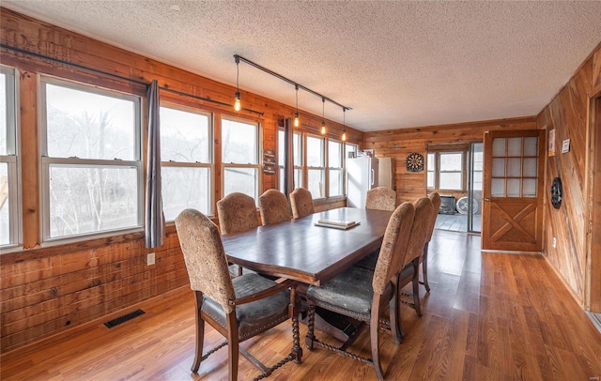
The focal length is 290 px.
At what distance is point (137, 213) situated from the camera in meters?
2.79

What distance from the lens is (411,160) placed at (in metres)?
6.79

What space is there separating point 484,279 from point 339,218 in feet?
6.38

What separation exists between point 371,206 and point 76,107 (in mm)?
3573

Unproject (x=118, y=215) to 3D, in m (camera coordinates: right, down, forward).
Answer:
(-1.70, 0.23, 2.68)

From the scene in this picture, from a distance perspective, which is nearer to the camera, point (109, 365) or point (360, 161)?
point (109, 365)

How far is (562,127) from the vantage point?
3592 millimetres

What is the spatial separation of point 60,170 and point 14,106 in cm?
52

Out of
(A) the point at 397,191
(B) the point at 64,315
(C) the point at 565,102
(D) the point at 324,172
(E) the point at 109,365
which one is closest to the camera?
(E) the point at 109,365

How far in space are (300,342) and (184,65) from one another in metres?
2.86

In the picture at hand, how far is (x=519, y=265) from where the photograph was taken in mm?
4004

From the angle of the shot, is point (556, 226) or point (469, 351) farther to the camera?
point (556, 226)

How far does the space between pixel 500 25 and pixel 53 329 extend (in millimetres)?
4132

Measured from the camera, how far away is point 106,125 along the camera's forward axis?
258 cm

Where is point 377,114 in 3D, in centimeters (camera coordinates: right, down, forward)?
(145, -142, 536)

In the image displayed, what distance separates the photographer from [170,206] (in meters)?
3.14

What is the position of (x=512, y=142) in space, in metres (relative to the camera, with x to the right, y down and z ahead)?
(3.42, -0.78, 4.62)

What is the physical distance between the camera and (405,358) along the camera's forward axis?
1.99 m

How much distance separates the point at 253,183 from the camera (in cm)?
412

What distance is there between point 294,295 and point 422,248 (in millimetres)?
1328

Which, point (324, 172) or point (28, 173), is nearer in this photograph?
point (28, 173)

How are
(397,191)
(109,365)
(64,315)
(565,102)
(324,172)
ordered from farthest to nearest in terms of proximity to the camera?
(397,191) > (324,172) > (565,102) > (64,315) > (109,365)

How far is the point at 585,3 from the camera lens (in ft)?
6.05
